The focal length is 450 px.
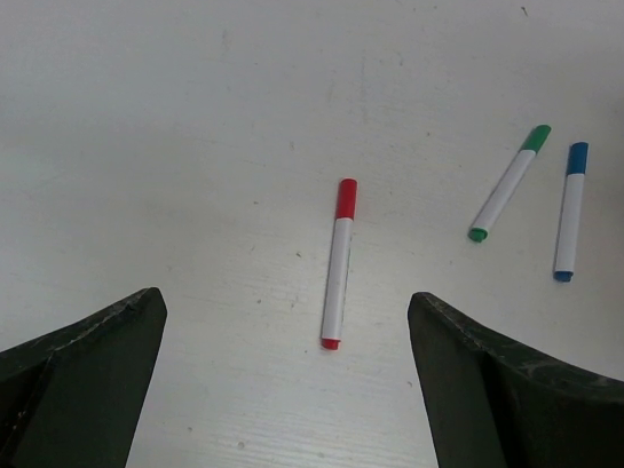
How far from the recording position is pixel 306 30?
359 millimetres

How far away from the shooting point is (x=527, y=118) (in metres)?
0.390

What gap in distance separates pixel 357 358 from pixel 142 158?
20.4 centimetres

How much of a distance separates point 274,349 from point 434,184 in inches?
6.97

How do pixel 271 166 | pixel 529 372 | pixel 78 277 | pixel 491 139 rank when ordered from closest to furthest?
pixel 529 372 < pixel 78 277 < pixel 271 166 < pixel 491 139

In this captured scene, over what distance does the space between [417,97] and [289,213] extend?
5.77 inches

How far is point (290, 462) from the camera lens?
0.948 ft

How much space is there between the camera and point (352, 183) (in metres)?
0.334

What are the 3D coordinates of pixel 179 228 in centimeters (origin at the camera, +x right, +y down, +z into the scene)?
(-9.0, -0.4, 30.4)

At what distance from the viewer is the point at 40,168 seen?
0.958 feet

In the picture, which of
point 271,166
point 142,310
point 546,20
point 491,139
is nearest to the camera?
point 142,310

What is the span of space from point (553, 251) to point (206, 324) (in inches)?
11.07

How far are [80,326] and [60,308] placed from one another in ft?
0.662

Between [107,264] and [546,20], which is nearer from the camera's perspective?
[107,264]

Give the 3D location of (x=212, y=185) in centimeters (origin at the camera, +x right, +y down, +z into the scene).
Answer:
(-7.0, -3.4, 31.5)

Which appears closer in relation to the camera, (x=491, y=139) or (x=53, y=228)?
(x=53, y=228)

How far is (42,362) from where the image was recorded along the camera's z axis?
83mm

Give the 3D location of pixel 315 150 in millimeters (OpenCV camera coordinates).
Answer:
(3, -62, 339)

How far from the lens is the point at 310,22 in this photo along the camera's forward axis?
36.1cm

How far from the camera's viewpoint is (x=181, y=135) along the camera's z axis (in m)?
0.318

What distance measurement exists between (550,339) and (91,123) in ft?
1.236

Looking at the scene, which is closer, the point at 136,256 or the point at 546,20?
the point at 136,256

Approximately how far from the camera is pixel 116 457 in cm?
11.1
